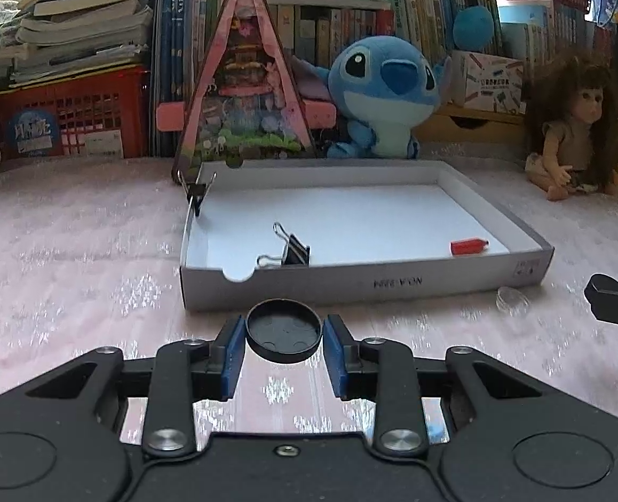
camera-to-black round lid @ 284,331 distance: 165 mm
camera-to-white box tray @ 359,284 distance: 272 mm
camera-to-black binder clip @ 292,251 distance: 309 mm
